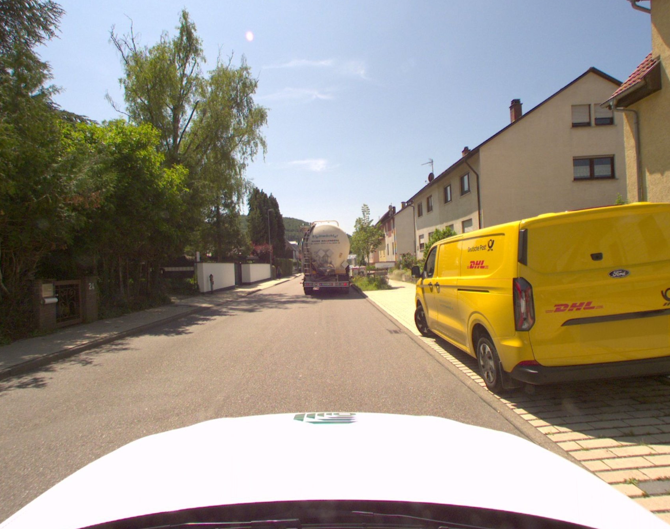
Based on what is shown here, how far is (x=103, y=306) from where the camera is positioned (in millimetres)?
11372

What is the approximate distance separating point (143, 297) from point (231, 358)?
367 inches

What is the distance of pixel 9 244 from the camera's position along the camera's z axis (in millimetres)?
7478

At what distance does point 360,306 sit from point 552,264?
10.7 metres

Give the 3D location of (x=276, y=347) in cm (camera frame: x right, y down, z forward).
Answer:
(-112, 157, 722)

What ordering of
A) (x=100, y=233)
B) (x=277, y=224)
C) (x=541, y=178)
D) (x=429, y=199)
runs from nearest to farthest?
(x=100, y=233)
(x=541, y=178)
(x=429, y=199)
(x=277, y=224)

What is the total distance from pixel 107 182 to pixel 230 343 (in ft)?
19.2

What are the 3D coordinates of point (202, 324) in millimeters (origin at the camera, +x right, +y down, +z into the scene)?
(-3706, 1657, 10570)

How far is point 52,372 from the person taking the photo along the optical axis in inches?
225

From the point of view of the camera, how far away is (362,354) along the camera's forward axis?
21.7 ft

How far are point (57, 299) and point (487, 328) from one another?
970cm

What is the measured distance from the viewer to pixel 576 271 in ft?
12.3

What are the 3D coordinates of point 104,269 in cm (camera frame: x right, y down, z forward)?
(-725, 17, 1174)

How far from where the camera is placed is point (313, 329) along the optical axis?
9.39 m

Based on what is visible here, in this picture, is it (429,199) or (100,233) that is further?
(429,199)

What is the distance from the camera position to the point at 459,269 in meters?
5.44

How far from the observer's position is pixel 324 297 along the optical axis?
19.0 meters

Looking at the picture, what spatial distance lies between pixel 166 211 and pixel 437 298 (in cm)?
1116

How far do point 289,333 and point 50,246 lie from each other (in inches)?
245

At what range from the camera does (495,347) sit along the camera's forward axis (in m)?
4.21

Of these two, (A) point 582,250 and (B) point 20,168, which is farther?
(B) point 20,168

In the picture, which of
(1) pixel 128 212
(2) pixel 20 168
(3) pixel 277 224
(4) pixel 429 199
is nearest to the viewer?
(2) pixel 20 168

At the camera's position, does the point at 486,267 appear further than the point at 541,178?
No
